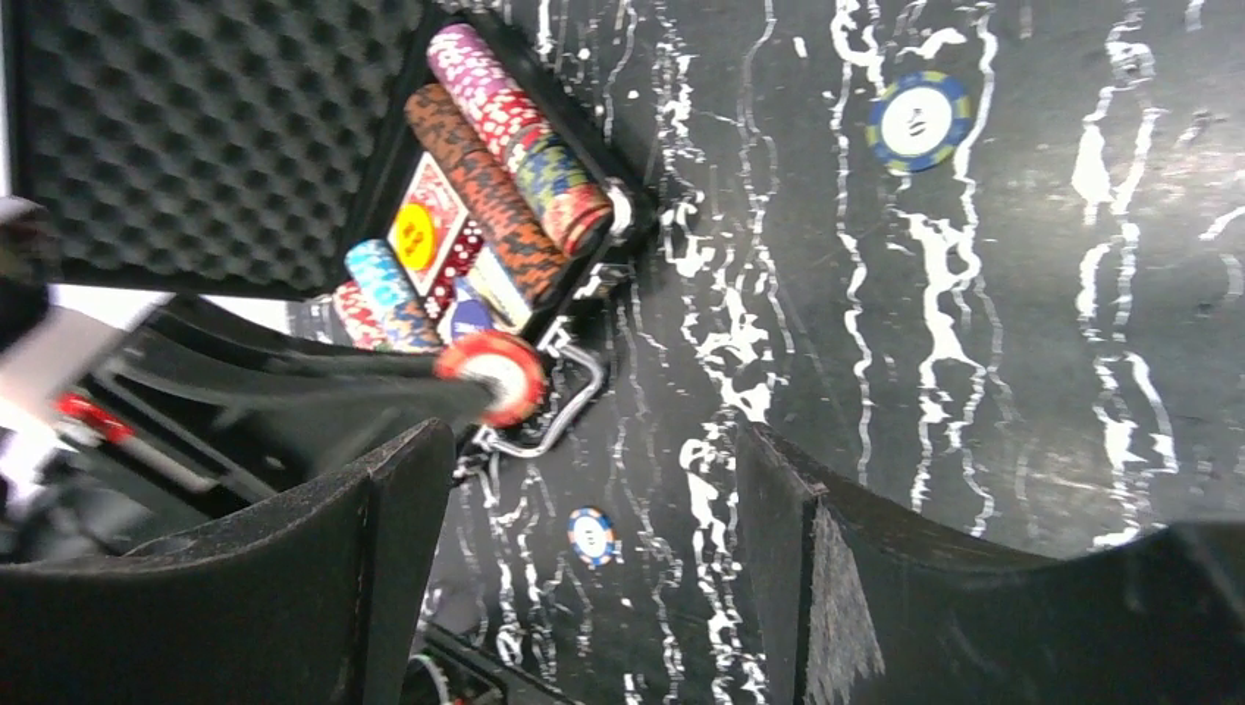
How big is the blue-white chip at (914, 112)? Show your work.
Physical size ≈ 3.9 cm
Endpoints: (894, 82), (945, 158)
Apparent size = √((945 − 894)² + (158 − 82)²) = 92 px
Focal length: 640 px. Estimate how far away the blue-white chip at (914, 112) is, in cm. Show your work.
Distance = focal length × physical size / apparent size = 640 × 3.9 / 92 = 27.1 cm
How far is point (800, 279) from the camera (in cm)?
30.9
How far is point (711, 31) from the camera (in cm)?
32.3
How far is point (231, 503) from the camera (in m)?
0.22
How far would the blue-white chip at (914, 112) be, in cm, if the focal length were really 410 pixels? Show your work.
Distance = focal length × physical size / apparent size = 410 × 3.9 / 92 = 17.4 cm
